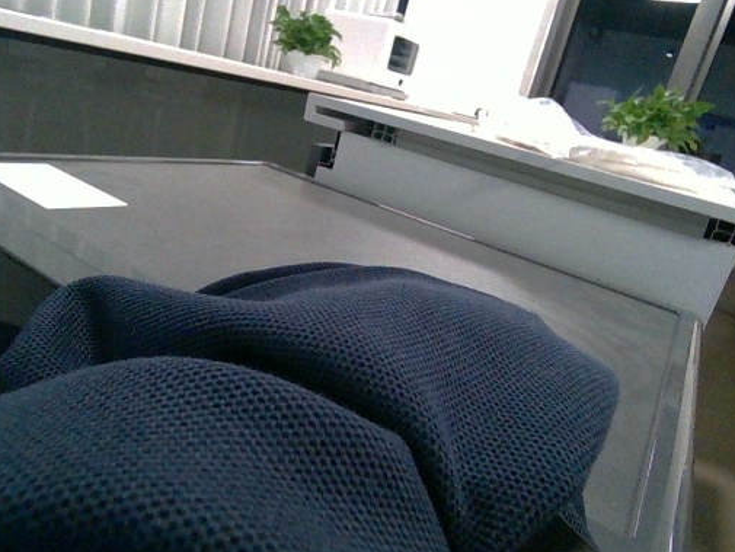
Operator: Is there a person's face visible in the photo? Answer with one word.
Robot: No
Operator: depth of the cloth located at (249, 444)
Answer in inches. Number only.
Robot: 2.4
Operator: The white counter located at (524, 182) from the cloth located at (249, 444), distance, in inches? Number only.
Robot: 29.5
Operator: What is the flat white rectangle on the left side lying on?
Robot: The flat white rectangle is lying on the grey tabletop.
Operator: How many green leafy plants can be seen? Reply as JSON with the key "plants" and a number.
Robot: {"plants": 2}
